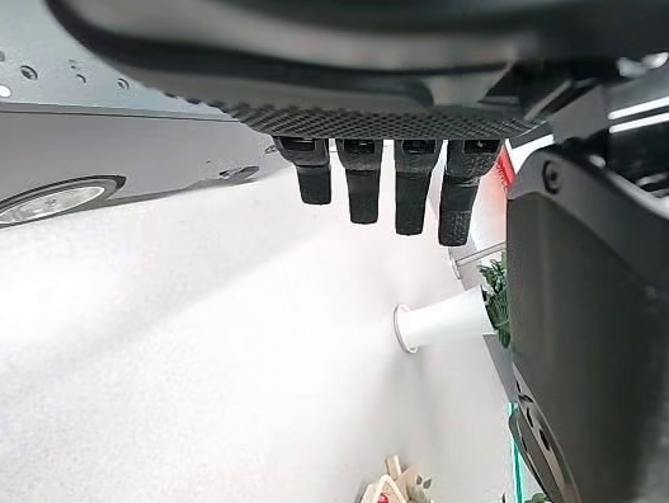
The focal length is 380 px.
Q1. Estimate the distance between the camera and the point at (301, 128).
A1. Its depth is about 8 cm.

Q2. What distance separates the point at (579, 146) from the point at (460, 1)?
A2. I get 3 cm.

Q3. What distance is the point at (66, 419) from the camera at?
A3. 64 cm, roughly.

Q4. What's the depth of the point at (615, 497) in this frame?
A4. The point at (615, 497) sits about 7 cm away.

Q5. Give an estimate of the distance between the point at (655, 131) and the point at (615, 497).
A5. Around 7 cm, point to point.

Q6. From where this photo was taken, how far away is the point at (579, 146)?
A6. It's 6 cm away.

